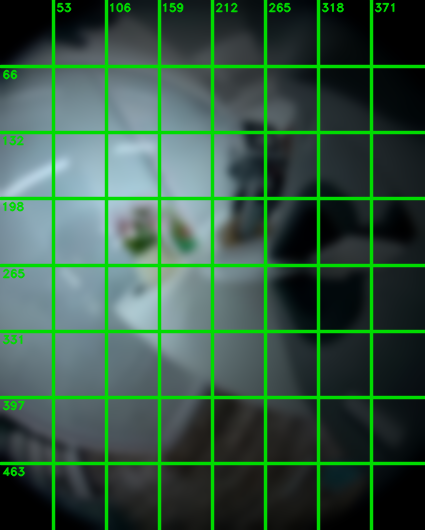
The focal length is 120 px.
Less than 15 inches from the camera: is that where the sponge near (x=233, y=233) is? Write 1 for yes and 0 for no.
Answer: 1
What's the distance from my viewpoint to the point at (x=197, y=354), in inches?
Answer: 3.8
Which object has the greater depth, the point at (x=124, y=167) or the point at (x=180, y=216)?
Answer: point at (x=124, y=167)
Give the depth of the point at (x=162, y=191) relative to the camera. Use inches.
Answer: 20.9
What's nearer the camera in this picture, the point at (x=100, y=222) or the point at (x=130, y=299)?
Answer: point at (x=130, y=299)
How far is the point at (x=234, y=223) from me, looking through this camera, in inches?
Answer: 7.8
